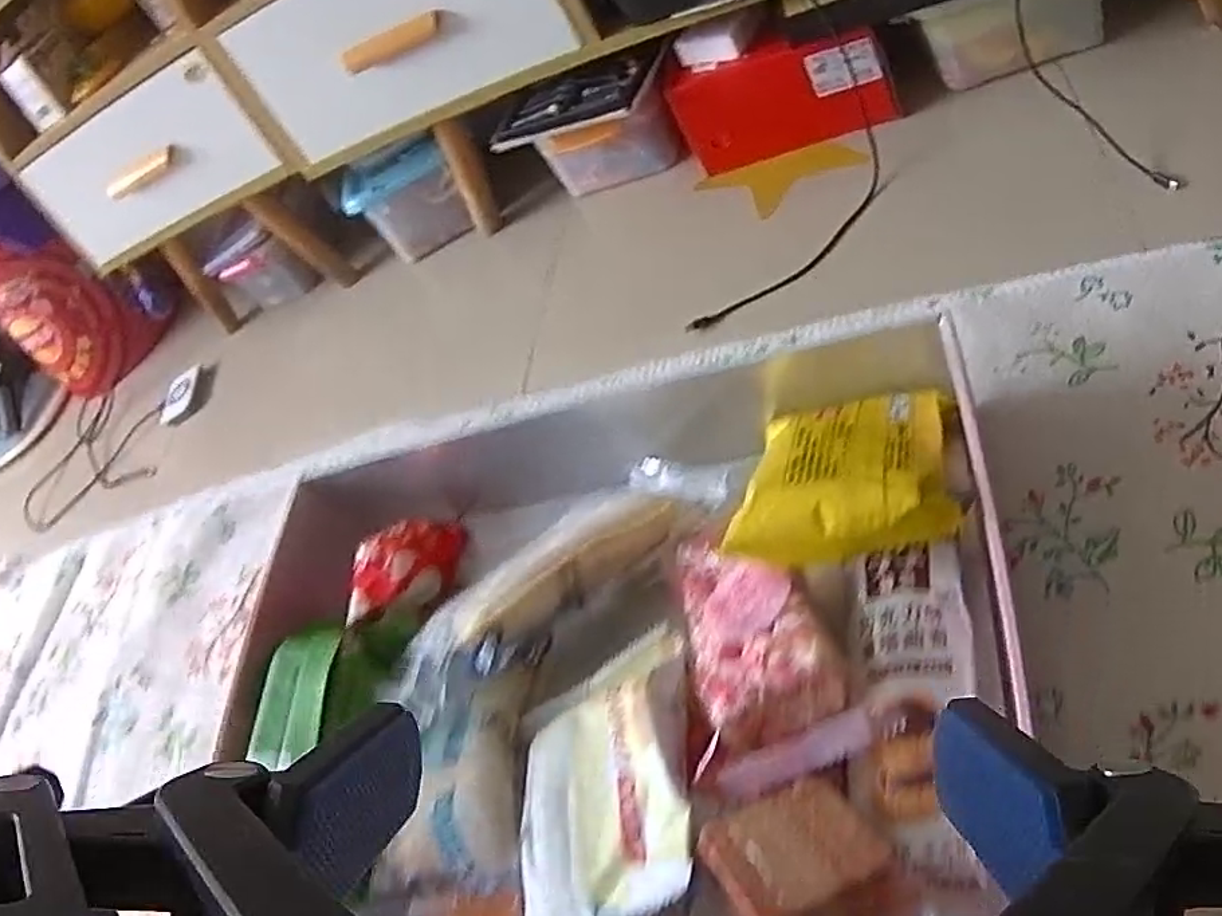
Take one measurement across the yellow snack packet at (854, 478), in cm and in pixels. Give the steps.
Real size ~ 5.6 cm
Opposite edges: (743, 500), (943, 461)
Size in pixels = sqrt((943 - 743)**2 + (500 - 461)**2) = 204 px
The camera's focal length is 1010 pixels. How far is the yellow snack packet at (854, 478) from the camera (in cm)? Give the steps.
Depth = focal length * real size / size in pixels = 1010 * 5.6 / 204 = 27.7 cm
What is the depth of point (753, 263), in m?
0.95
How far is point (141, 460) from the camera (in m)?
1.23
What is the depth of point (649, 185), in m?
1.10
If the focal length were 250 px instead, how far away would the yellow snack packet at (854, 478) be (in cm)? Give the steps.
Depth = focal length * real size / size in pixels = 250 * 5.6 / 204 = 6.9 cm
